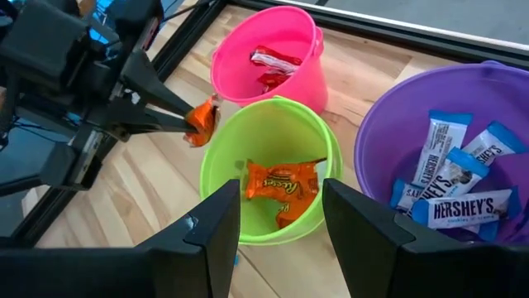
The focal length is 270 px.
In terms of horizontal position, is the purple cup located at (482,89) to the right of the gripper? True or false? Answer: True
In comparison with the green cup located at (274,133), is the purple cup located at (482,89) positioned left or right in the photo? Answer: Right
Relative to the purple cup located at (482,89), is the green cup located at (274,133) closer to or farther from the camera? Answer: Farther
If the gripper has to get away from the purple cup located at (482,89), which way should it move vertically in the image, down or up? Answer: Down
